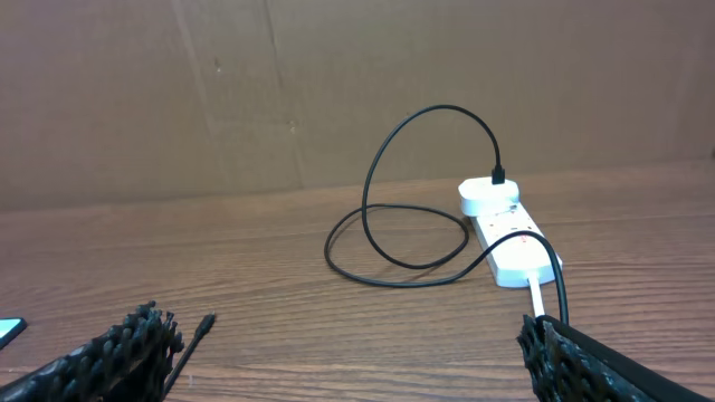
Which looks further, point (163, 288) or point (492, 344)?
point (163, 288)

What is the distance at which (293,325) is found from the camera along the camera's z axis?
353 millimetres

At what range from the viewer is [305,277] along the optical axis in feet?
1.375

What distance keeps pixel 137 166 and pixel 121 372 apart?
0.712 meters

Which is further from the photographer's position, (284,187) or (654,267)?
(284,187)

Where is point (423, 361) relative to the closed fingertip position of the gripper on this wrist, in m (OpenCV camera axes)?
(0.058, 0.099, 0.203)

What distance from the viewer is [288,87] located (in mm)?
585

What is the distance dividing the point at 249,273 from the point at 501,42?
475mm

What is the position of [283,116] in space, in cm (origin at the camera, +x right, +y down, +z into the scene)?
(-11.9, -13.9, 60.8)

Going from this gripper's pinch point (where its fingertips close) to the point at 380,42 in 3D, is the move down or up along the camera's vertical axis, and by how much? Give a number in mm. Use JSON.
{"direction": "up", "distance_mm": 269}

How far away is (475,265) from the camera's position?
39.2 centimetres

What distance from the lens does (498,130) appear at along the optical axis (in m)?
0.582

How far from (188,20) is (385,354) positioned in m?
0.555

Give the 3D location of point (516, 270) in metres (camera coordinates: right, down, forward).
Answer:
(0.159, 0.070, 0.354)

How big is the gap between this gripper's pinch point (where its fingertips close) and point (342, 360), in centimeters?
23.8

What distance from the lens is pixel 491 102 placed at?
564 millimetres

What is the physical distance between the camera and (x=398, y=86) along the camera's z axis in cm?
56.7

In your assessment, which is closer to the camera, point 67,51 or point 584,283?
point 584,283

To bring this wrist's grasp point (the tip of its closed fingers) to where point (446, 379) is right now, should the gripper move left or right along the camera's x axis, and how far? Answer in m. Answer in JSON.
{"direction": "right", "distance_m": 0.072}

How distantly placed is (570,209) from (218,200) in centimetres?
56.7

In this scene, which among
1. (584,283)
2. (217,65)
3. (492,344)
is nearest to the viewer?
(492,344)

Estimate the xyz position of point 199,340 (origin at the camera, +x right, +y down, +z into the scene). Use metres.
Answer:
(-0.150, 0.137, 0.350)

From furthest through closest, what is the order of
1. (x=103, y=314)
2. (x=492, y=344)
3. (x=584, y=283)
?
(x=103, y=314) → (x=584, y=283) → (x=492, y=344)

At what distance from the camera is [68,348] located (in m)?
0.362

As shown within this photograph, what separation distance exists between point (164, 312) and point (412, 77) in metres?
0.461

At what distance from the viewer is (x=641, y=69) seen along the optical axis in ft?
1.718

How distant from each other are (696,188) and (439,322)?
1.420ft
